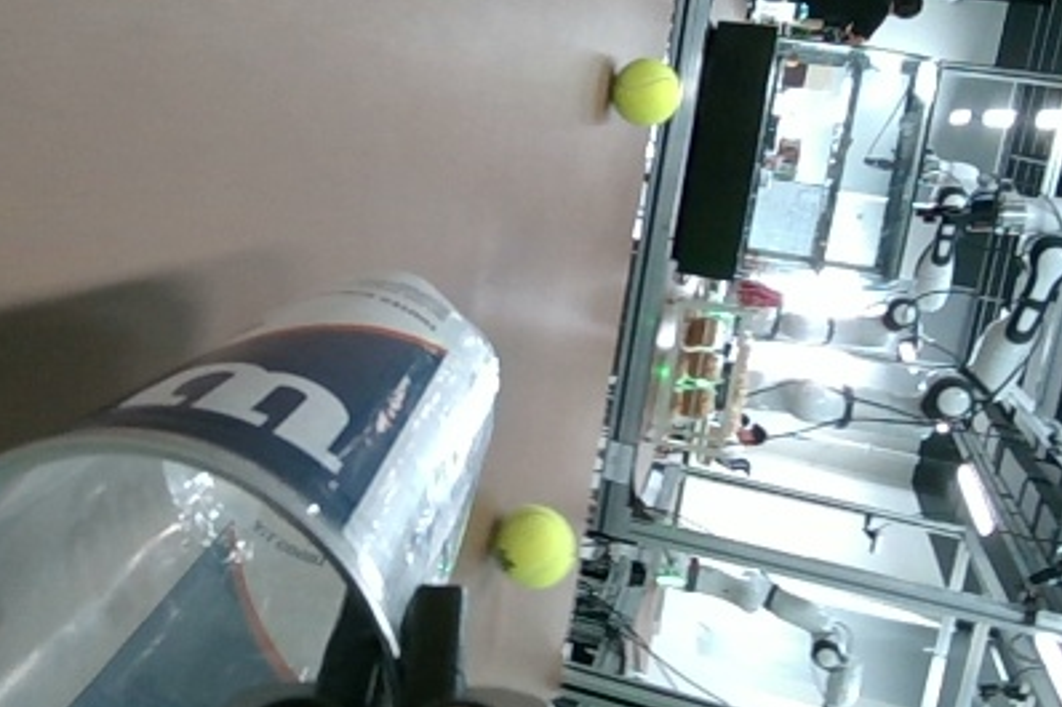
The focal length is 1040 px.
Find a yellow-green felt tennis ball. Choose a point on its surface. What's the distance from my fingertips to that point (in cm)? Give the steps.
Where the fingertips would meet: pixel (402, 682), depth ≈ 16.4 cm
Yellow-green felt tennis ball: pixel (532, 545), depth ≈ 84.8 cm
Forward = object depth - fingertip depth = 84.8 - 16.4 = 68.4 cm
Right of the fingertips ≈ 6.4 cm
Down from the fingertips ≈ 14.6 cm
Distance = √(forward² + right² + down²) = √(68.4² + 6.4² + 14.6²) = 70.2 cm
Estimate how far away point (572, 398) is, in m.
1.146
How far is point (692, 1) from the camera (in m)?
1.933
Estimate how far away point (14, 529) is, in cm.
17.8
